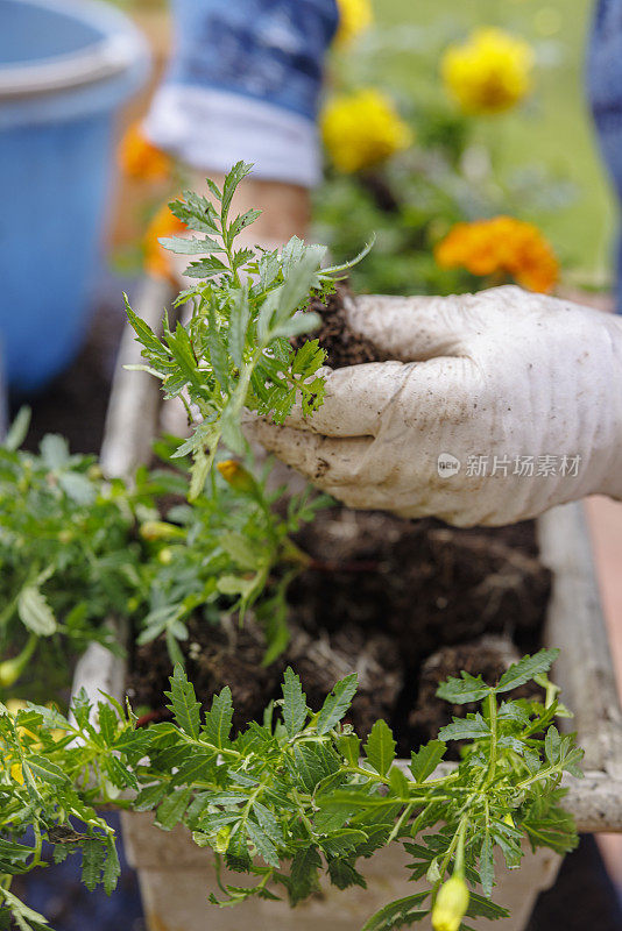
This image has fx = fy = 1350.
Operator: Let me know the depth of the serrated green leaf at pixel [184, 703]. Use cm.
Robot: ~51.6 centimetres
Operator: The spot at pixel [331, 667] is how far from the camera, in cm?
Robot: ~65.2 centimetres
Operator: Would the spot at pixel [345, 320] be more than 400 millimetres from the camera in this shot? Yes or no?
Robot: Yes
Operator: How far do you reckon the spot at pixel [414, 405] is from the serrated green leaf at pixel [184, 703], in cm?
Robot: ~15.2 centimetres
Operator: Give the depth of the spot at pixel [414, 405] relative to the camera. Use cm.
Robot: ~55.6 centimetres
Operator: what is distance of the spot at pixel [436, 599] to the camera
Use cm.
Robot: ~68.4 centimetres
